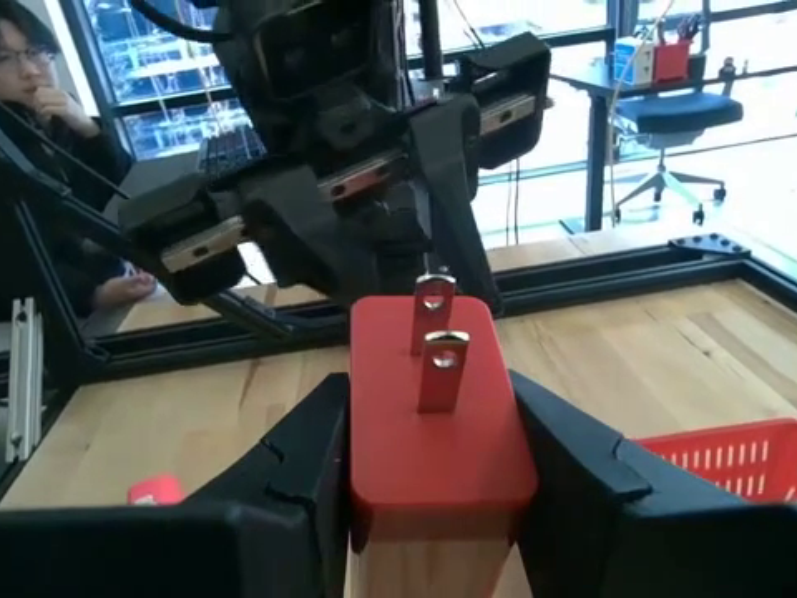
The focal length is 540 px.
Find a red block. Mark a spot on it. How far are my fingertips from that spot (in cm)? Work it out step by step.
Where the fingertips would meet: pixel (431, 389), depth: about 10.9 cm
Red block: pixel (442, 462), depth: about 7.9 cm
Forward = object depth - fingertip depth = 7.9 - 10.9 = -3.0 cm
Right of the fingertips: about -0.1 cm
Down from the fingertips: about 0.6 cm
Total distance = sqrt(forward^2 + right^2 + down^2) = sqrt((-3.0)^2 + (-0.1)^2 + 0.6^2) = 3.1 cm
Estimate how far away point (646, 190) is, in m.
3.11
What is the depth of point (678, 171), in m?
3.28
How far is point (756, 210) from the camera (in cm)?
287.1
